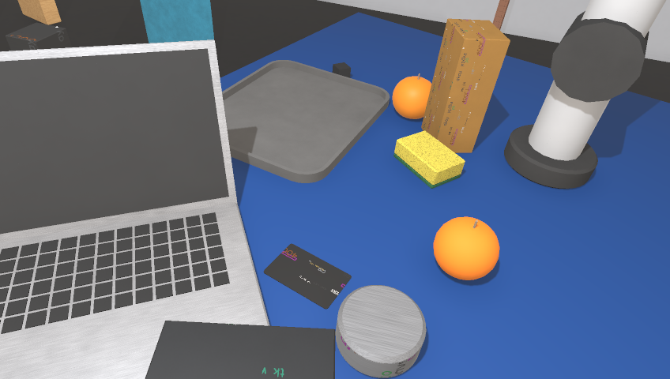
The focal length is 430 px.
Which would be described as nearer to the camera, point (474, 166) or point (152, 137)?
point (152, 137)

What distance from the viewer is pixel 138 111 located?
483 millimetres

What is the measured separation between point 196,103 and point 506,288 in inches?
16.35

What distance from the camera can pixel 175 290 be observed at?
44.5 centimetres

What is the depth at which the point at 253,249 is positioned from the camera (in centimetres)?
51.2

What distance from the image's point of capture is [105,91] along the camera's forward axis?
46.6 cm

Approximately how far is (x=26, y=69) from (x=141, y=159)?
0.138 meters

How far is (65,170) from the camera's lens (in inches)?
18.75

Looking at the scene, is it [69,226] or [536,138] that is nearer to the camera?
[69,226]

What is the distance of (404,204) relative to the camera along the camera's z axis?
1.945 ft

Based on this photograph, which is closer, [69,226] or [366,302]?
[366,302]

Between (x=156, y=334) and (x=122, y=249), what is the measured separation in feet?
0.399

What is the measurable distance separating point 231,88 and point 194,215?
0.320 m

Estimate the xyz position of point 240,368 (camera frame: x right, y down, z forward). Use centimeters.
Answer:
(-5.0, 9.5, 23.0)

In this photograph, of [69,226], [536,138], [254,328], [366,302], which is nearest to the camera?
[254,328]

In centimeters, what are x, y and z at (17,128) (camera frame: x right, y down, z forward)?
(-32.8, -6.3, 45.0)

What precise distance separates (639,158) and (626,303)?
34.7cm

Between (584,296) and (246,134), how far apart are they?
51.0cm

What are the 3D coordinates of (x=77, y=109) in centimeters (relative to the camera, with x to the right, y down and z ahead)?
(-27.4, -8.5, 46.3)

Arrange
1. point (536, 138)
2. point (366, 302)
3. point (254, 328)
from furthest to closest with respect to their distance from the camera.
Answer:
point (536, 138) → point (366, 302) → point (254, 328)

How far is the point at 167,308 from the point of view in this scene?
0.430 m

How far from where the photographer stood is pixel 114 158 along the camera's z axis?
19.27 inches

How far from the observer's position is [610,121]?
32.13 inches
